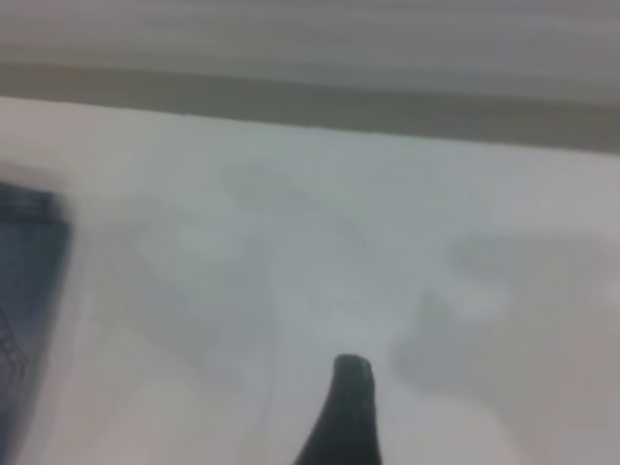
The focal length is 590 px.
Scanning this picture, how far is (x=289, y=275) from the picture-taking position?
0.431 meters

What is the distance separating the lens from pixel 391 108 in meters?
0.485

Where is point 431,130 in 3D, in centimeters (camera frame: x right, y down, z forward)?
(9.7, -8.3, 45.2)

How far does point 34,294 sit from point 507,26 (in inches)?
15.26

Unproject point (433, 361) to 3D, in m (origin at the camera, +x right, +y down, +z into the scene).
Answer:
(0.090, 0.085, 0.410)

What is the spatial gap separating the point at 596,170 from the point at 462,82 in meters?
0.125

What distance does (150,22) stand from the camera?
463 mm

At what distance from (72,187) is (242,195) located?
135 mm

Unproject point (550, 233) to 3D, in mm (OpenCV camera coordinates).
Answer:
(171, -3, 413)

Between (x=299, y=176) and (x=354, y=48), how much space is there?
112 millimetres

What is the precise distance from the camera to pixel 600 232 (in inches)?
16.12

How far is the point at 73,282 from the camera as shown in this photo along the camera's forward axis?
0.450m

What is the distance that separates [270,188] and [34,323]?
0.196 m

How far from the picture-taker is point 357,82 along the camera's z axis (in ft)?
1.617

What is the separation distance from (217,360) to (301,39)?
25.3cm

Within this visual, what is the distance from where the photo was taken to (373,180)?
43.5 centimetres

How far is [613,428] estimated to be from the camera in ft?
1.283

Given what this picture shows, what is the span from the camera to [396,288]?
0.421m
